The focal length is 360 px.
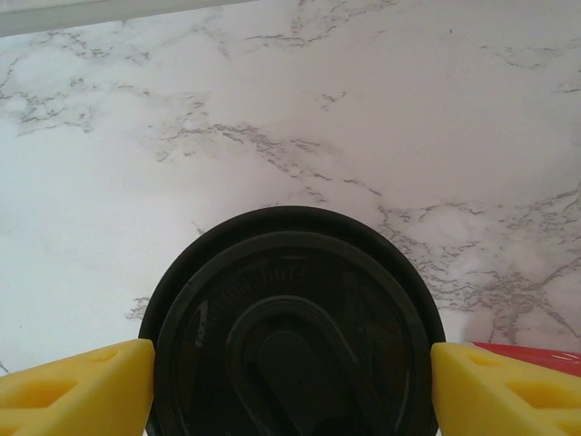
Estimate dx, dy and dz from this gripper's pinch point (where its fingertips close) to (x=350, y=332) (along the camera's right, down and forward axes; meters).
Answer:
(0.015, -0.007, 0.000)

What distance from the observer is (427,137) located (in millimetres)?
180

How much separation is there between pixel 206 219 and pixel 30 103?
13.0 cm

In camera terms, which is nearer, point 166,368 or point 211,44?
point 166,368

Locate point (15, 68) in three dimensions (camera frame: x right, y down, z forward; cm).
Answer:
(-16.4, -9.1, 21.2)

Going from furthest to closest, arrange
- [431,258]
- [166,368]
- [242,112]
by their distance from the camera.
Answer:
[242,112]
[431,258]
[166,368]

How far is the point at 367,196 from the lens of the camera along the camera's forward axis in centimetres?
17.9

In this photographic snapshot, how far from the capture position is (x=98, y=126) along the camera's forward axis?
0.201 meters

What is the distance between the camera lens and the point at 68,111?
0.670 ft

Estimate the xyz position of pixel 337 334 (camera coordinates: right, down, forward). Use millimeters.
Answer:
(12, 29, 92)

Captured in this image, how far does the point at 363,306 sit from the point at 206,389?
0.152ft

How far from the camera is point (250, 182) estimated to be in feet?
0.612

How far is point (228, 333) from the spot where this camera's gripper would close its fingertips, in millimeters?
18

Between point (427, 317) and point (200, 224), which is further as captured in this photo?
point (200, 224)

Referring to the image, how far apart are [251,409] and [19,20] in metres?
0.264

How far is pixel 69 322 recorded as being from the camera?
7.36 inches

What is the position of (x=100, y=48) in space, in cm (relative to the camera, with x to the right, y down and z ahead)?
(-11.1, -10.1, 20.8)

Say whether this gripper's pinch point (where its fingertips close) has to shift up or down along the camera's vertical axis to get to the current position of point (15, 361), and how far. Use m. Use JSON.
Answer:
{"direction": "down", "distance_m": 0.038}

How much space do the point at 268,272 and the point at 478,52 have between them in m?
0.169

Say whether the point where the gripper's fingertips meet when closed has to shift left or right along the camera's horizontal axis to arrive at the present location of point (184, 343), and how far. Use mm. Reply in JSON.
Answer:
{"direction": "left", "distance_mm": 28}

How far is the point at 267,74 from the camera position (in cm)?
19.4

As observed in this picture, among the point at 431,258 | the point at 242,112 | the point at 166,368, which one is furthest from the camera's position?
the point at 242,112

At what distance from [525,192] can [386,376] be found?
0.131 meters

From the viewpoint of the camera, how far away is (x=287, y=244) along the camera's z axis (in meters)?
0.097

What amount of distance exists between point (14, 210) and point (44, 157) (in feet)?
0.111

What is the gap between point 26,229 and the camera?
19.7 cm
